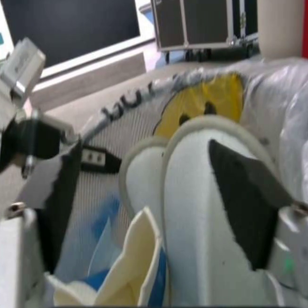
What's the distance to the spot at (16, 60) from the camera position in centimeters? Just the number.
17.5

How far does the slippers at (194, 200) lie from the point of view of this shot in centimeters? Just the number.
16.0

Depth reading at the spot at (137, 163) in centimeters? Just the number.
19.5

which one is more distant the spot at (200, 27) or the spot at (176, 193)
spot at (200, 27)

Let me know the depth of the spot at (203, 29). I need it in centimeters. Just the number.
222.3

